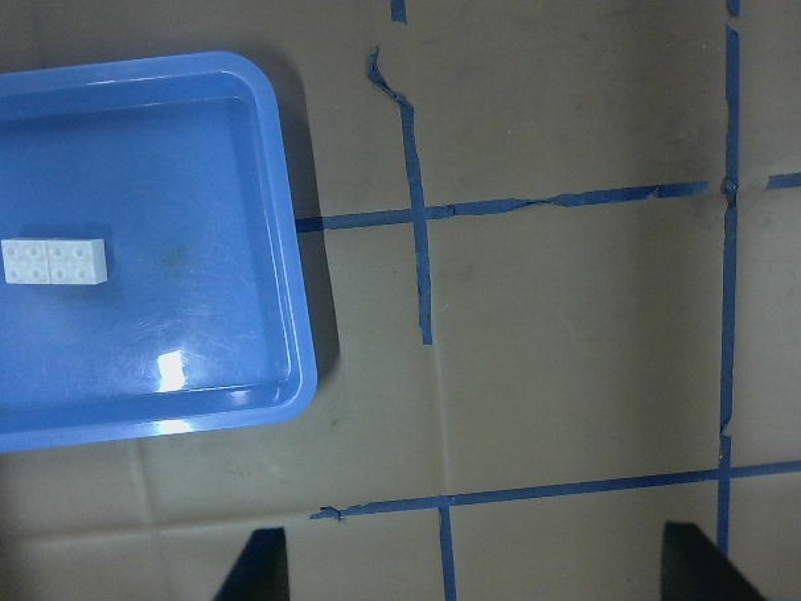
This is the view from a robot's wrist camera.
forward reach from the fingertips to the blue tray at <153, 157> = 304 millimetres
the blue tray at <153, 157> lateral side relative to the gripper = left
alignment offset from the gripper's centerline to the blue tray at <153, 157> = left 211 millimetres and up 141 millimetres
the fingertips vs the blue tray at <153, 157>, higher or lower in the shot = lower
